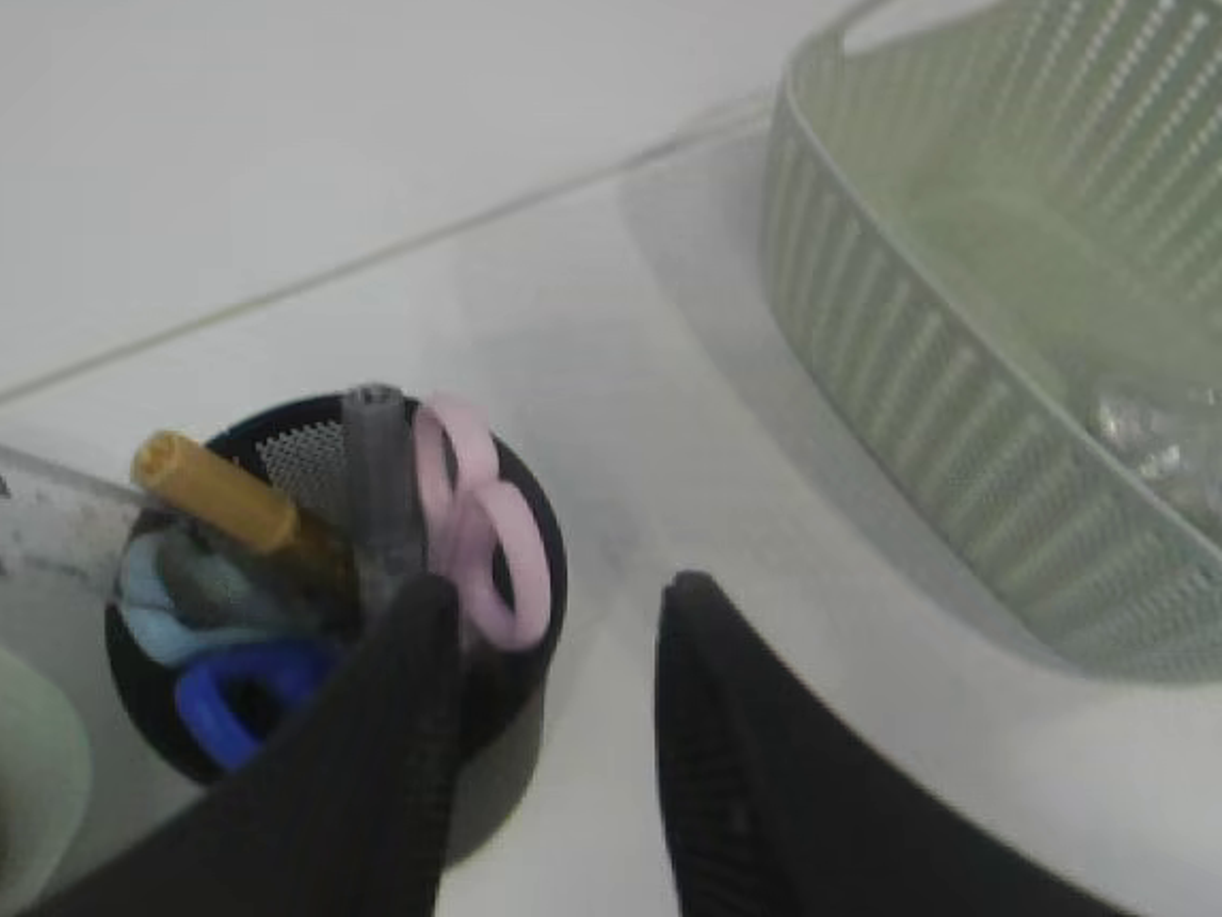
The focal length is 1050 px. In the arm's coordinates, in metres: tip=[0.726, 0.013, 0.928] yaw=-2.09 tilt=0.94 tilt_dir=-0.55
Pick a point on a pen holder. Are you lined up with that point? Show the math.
Pen holder: pixel (497, 713)
Going straight down, the gripper lands at: (520, 867)
Offset right in the picture ≈ -0.007 m
Offset up in the picture ≈ 0.011 m
Picture right, in the arm's axes = (cos(yaw), sin(yaw)) = (cos(-2.09), sin(-2.09)) = (-0.496, -0.868)
Picture up, in the arm's axes = (-sin(yaw), cos(yaw)) = (0.868, -0.496)
Move = offset right × picture right + offset up × picture up = -0.007 × (-0.496, -0.868) + 0.011 × (0.868, -0.496) = (0.013, 0.001) m
Target = tip + move = (0.726, 0.013) + (0.013, 0.001) = (0.739, 0.014) m
Length of the move = √(0.013² + 0.001²) = 0.013 m
Lined up (within 0.02 m)? 0.013 < 0.02, so yes
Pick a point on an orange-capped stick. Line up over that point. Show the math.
Orange-capped stick: pixel (220, 504)
Going straight down, the gripper lands at: (520, 867)
Offset right in the picture ≈ -0.059 m
Offset up in the picture ≈ 0.046 m
Picture right, in the arm's axes = (cos(yaw), sin(yaw)) = (cos(-2.09), sin(-2.09)) = (-0.496, -0.868)
Picture up, in the arm's axes = (-sin(yaw), cos(yaw)) = (0.868, -0.496)
Move = offset right × picture right + offset up × picture up = -0.059 × (-0.496, -0.868) + 0.046 × (0.868, -0.496) = (0.069, 0.028) m
Target = tip + move = (0.726, 0.013) + (0.069, 0.028) = (0.795, 0.041) m
Length of the move = √(0.069² + 0.028²) = 0.074 m
Already lined up (within 0.02 m)? 0.074 ≥ 0.02, so no
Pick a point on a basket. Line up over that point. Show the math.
Basket: pixel (922, 320)
Going straight down, the gripper lands at: (520, 867)
Offset right in the picture ≈ 0.095 m
Offset up in the picture ≈ 0.114 m
Picture right, in the arm's axes = (cos(yaw), sin(yaw)) = (cos(-2.09), sin(-2.09)) = (-0.496, -0.868)
Picture up, in the arm's axes = (-sin(yaw), cos(yaw)) = (0.868, -0.496)
Move = offset right × picture right + offset up × picture up = 0.095 × (-0.496, -0.868) + 0.114 × (0.868, -0.496) = (0.052, -0.139) m
Target = tip + move = (0.726, 0.013) + (0.052, -0.139) = (0.778, -0.126) m
Length of the move = √(0.052² + (-0.139)²) = 0.148 m
Already lined up (within 0.02 m)? 0.148 ≥ 0.02, so no
